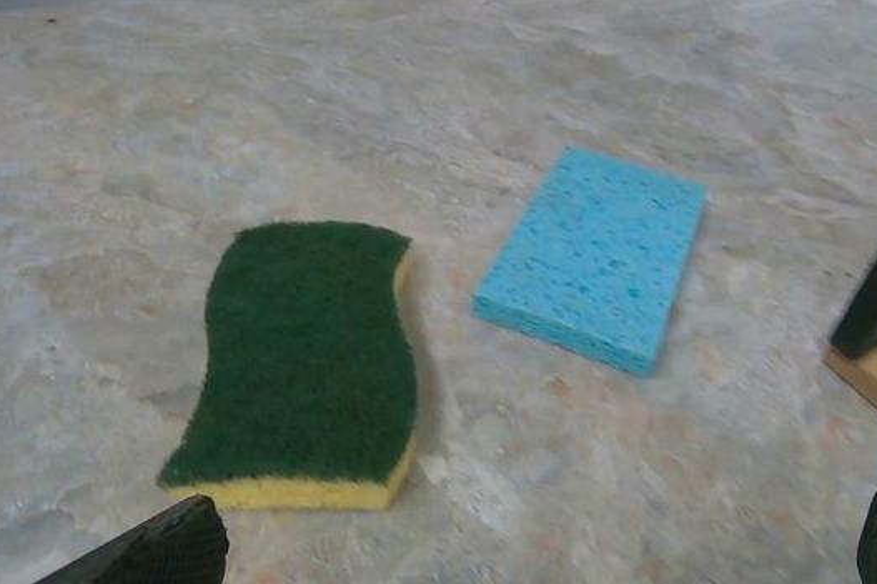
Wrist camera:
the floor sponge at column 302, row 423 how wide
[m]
0.066
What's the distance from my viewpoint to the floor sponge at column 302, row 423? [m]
0.196
